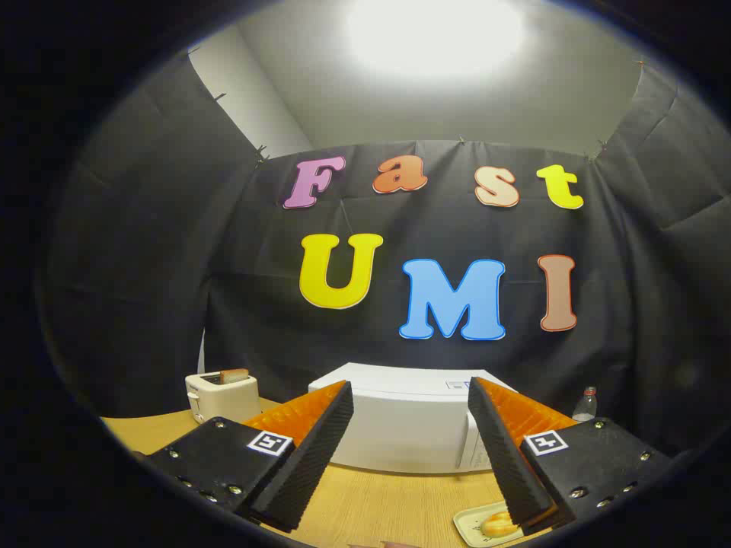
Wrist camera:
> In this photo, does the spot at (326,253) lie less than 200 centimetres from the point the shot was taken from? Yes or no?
yes
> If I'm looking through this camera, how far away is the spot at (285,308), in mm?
approximately 873 millimetres
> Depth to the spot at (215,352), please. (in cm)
approximately 88.2 centimetres
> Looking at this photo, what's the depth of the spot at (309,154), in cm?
approximately 116.0 centimetres
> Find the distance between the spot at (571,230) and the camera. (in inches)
approximately 27.0 inches
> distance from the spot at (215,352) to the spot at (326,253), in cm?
approximately 68.3 centimetres
